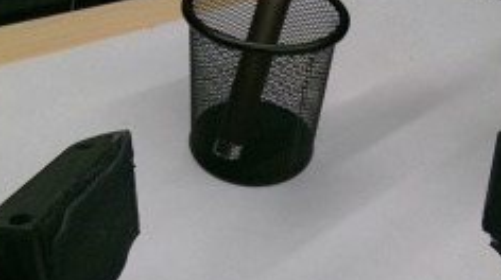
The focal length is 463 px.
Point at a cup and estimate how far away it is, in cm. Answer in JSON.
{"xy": [262, 83], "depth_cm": 23.6}
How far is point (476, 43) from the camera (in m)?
0.459
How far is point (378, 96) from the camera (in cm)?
37.2
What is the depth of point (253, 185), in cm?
28.6
